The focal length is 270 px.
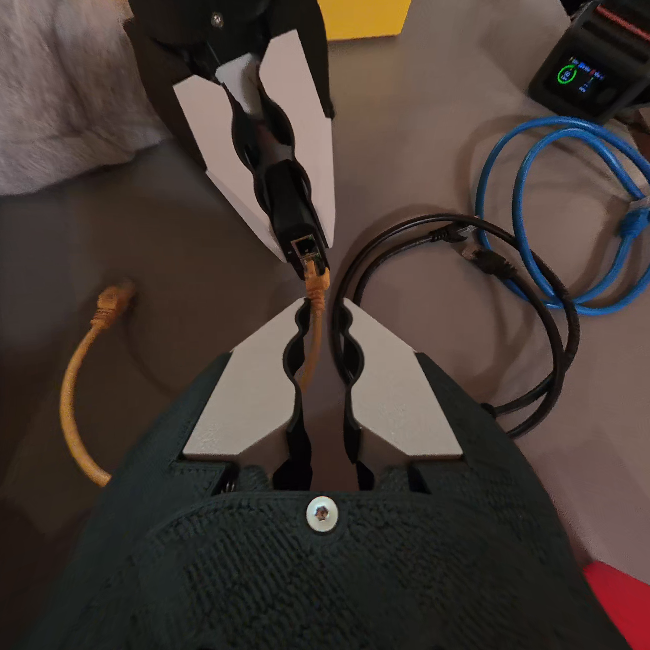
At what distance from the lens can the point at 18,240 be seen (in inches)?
8.00

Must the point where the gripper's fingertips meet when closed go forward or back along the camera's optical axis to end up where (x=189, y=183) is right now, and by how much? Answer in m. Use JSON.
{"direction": "forward", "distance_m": 0.068}

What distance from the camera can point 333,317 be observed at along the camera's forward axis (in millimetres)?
199

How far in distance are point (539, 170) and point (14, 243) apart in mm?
427

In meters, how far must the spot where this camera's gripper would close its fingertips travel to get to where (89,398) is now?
0.171

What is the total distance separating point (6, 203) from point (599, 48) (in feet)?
1.538

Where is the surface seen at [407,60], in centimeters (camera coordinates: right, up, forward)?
(7.9, 25.2, 26.0)

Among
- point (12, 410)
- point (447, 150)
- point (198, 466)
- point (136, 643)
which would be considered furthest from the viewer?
point (447, 150)

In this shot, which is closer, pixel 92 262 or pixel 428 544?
pixel 428 544

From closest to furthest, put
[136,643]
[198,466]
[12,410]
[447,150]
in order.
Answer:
[136,643]
[198,466]
[12,410]
[447,150]

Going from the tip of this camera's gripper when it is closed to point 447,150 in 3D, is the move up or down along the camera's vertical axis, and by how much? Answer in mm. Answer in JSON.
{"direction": "up", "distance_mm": 140}

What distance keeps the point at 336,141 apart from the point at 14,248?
263mm

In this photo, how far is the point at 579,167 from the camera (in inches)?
9.52

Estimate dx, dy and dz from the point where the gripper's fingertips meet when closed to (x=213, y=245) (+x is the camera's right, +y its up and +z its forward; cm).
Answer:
(-8.6, 4.8, 5.7)

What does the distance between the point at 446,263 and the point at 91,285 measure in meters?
0.268

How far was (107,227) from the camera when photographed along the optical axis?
0.209 meters

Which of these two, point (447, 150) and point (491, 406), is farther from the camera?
point (447, 150)

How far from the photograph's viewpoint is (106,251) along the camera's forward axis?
0.673 feet

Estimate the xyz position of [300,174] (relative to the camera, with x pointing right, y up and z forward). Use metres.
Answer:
(-0.014, 0.085, 0.155)

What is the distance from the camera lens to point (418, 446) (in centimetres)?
6.6

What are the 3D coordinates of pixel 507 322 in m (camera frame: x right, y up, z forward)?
(0.140, 0.002, 0.208)

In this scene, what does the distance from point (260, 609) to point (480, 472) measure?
0.049 meters

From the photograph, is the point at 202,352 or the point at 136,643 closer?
the point at 136,643

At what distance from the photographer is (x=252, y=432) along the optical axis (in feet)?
0.226

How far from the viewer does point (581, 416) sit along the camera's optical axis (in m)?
0.196

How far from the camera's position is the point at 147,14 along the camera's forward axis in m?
0.127

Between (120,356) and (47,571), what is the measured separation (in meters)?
0.128
